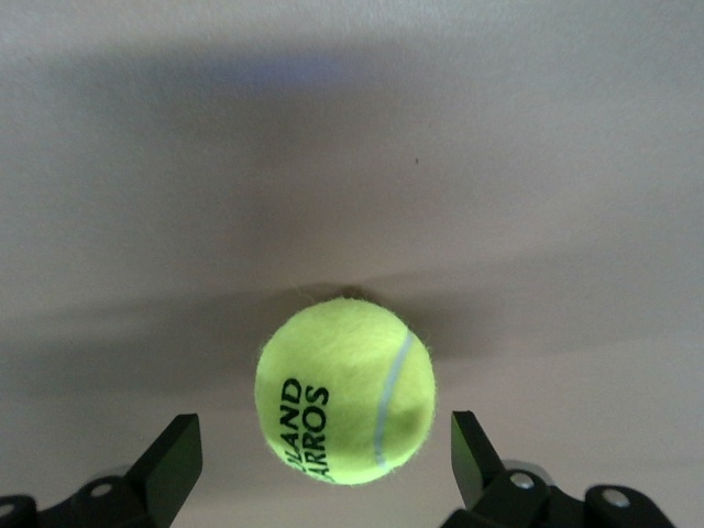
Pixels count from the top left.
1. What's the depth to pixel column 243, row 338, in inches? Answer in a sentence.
From where the picture was taken, pixel column 243, row 338 is about 7.6 inches away.
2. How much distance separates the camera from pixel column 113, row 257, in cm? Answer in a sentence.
The z-distance from the camera to pixel column 113, row 257 is 17.2 centimetres.
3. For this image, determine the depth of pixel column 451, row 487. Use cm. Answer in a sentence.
Pixel column 451, row 487 lies at roughly 24.9 centimetres from the camera.
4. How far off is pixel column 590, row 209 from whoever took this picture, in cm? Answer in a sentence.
Along the camera's viewing axis, pixel column 590, row 209 is 16.4 centimetres out.
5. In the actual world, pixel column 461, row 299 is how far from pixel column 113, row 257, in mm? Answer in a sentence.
Going straight from pixel column 461, row 299 to pixel column 113, row 257 covers 146 millimetres.
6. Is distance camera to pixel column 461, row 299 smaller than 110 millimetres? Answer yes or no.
No
